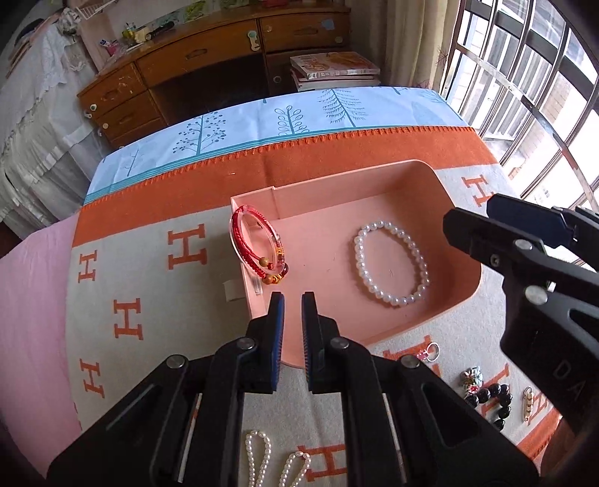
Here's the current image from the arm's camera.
Does the spot at pixel 270,401 or the spot at pixel 347,230 sit farther from the camera? Tell me briefly. The farther one is the spot at pixel 347,230.
The spot at pixel 97,197 — depth, in centimetres? A rough figure will do. Tell me briefly. It's 27cm away.
The spot at pixel 338,344 is less than 6cm from camera, true? no
For this image, determine the depth of the spot at pixel 453,345. Use centimetres. A rough figure will do. Tell me briefly. I'd estimate 15cm.
Depth to the spot at pixel 301,383, please. Use centimetres. A rough figure will do. Tell me briefly. It's about 15cm away.
